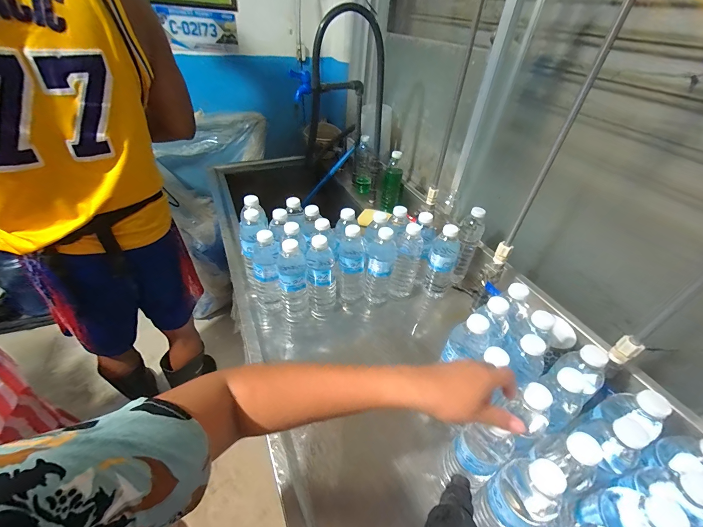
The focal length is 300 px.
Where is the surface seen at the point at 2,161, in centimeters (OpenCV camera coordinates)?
(-60.8, -17.8, 52.7)

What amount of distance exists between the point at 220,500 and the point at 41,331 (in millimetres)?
1235

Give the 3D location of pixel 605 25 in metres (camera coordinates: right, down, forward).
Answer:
(0.579, -0.543, 0.690)

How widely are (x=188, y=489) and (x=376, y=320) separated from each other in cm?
52.4

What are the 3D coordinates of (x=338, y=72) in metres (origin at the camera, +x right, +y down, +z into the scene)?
(-0.058, -0.845, 1.339)

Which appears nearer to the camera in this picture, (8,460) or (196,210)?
(8,460)

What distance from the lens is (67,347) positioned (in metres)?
1.455

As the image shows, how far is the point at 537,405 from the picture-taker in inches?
14.57

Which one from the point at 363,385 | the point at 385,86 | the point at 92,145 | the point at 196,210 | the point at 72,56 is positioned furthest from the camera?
the point at 196,210

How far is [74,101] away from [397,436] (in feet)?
2.766

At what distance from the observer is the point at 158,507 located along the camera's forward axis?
0.220 meters

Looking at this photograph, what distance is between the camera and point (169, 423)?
245 millimetres

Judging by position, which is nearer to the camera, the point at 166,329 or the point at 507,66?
the point at 507,66

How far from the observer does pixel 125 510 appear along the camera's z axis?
0.621 ft

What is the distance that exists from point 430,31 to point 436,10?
15.2cm

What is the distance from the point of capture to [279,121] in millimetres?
1461

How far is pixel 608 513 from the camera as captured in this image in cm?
33.7

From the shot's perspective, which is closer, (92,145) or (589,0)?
(92,145)

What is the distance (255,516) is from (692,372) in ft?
4.287

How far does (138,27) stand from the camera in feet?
1.981

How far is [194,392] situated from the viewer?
29.8cm

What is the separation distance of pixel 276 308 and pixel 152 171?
44.4 cm

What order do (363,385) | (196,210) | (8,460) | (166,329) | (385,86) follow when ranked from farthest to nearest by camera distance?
(196,210) > (385,86) > (166,329) > (363,385) > (8,460)
